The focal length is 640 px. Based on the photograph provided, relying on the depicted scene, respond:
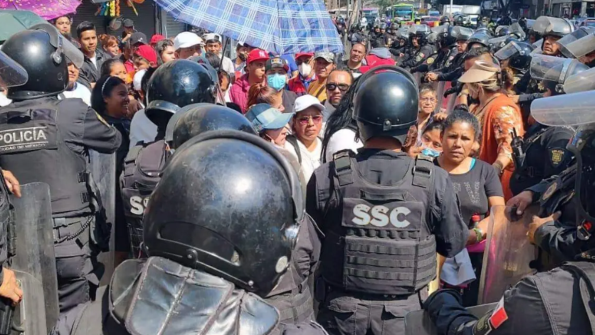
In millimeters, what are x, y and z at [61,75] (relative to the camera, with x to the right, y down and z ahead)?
(-1546, -604, 4086)

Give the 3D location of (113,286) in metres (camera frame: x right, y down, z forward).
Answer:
(-0.47, 0.30, 1.58)

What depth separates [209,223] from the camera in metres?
1.56

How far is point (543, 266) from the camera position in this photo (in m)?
2.98

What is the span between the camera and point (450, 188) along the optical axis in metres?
3.31

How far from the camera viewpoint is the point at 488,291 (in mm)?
3353

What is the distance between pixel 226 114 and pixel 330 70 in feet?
15.6

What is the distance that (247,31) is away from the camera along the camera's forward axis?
4.69 m

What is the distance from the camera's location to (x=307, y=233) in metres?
3.08

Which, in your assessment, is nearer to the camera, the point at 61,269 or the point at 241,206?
the point at 241,206

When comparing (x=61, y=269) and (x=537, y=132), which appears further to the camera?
(x=537, y=132)

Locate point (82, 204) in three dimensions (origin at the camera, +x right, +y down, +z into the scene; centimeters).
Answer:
(-141, 24, 407)

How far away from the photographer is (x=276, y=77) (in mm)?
7557

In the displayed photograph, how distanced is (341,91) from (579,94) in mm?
4078

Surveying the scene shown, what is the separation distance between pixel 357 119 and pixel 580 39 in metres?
4.63

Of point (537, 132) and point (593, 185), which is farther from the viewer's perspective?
point (537, 132)

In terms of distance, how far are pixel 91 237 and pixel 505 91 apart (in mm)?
4569

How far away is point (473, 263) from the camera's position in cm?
444

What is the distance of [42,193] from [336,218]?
5.61ft

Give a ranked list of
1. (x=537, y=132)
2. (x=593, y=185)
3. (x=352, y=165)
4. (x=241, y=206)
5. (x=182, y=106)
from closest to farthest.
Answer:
(x=241, y=206) → (x=593, y=185) → (x=352, y=165) → (x=182, y=106) → (x=537, y=132)

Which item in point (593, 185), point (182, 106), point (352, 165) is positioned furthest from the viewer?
point (182, 106)

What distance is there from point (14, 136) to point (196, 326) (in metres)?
2.88

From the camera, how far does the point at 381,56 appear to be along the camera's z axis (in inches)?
405
